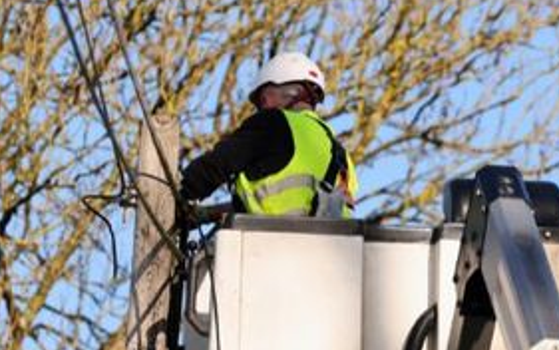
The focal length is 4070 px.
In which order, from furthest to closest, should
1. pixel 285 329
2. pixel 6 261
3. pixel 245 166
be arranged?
pixel 6 261 > pixel 245 166 > pixel 285 329

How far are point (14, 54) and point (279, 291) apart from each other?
1516cm

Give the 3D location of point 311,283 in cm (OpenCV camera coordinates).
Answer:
(9, 32, 1185)

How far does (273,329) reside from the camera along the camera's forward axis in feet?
38.6

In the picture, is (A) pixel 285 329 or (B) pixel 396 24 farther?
(B) pixel 396 24

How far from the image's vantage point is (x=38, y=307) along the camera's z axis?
26.2 m

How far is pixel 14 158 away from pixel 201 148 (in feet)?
5.30

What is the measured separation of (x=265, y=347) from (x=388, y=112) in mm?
17073

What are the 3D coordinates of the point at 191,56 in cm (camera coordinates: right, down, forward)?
(-60, -81, 2795)

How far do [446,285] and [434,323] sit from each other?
6.2 inches

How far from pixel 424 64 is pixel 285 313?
1747 cm

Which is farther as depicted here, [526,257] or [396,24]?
[396,24]

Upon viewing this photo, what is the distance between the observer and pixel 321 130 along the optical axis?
1431 centimetres

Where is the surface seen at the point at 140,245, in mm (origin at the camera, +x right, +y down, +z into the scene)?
(-490, 248, 14318)

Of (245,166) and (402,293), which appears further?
(245,166)

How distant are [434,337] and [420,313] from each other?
267mm

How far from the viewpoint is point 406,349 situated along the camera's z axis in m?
11.6

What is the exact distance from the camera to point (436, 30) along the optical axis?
29.4 m

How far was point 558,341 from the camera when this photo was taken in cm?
819

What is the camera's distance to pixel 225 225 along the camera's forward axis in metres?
12.0

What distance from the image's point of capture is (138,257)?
14317 mm

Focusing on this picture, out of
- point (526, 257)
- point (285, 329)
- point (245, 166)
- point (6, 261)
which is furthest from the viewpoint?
point (6, 261)

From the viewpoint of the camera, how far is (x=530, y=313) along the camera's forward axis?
28.0ft
